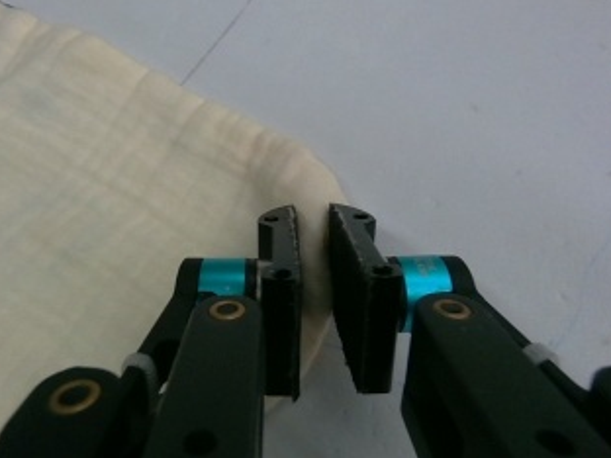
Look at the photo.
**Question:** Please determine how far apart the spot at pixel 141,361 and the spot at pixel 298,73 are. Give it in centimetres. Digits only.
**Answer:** 10.5

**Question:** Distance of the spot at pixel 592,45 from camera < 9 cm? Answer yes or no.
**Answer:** no

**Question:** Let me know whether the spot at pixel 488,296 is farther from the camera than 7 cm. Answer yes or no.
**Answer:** yes

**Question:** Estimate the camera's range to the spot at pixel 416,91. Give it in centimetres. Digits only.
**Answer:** 13.4

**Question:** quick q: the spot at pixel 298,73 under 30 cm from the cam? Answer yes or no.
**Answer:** yes

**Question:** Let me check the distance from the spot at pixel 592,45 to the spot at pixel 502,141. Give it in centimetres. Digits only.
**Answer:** 4.6

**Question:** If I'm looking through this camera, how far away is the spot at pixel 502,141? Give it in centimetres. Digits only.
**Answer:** 12.7

